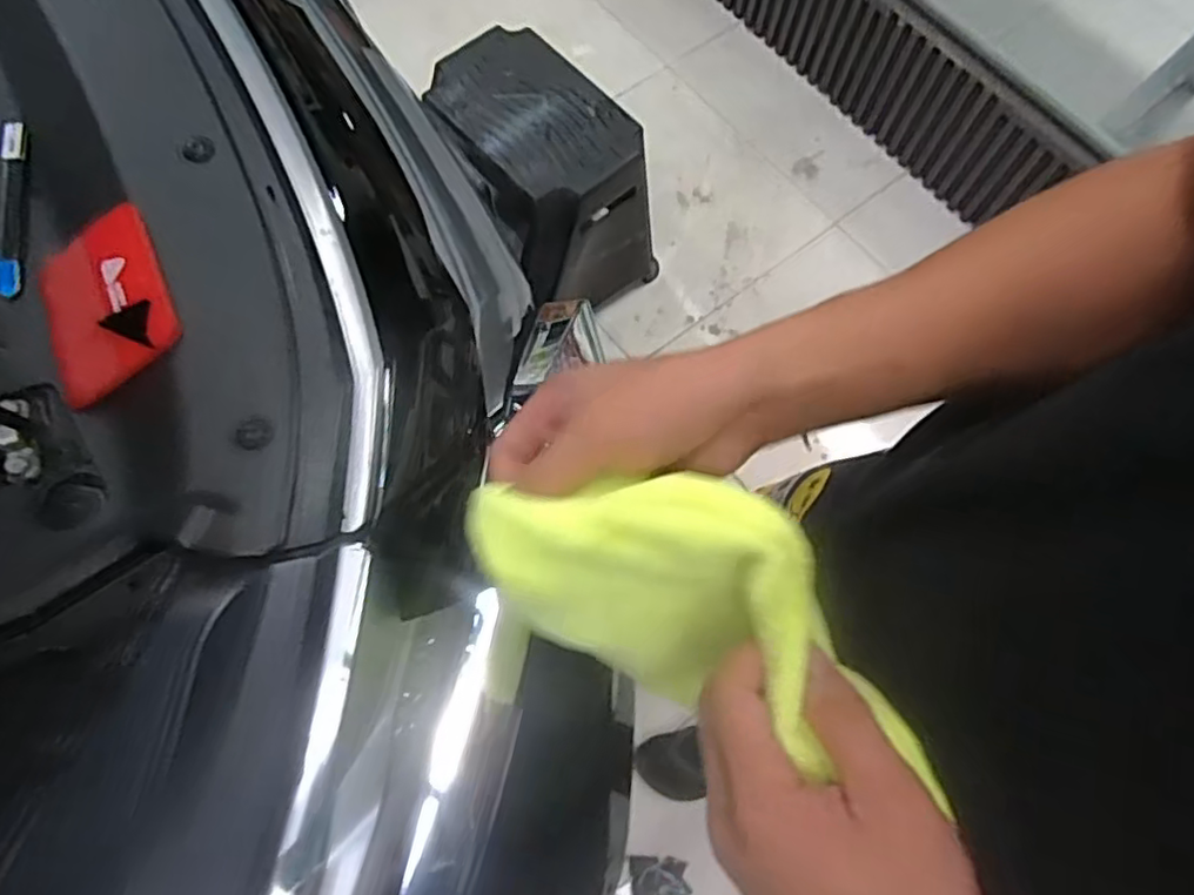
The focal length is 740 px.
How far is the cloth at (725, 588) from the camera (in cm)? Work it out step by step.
Edges: (466, 531), (939, 784)
True span ≈ 24.1 cm
Apparent span = √((939 − 466)² + (784 − 531)²) = 536 px
Depth = focal length × true span ÷ apparent span = 740 × 24.1 ÷ 536 = 33.3 cm
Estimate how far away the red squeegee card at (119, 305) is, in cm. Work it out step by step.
Edges: (128, 202), (74, 409)
True span ≈ 11.8 cm
Apparent span = √((128 − 74)² + (409 − 202)²) = 214 px
Depth = focal length × true span ÷ apparent span = 740 × 11.8 ÷ 214 = 40.8 cm
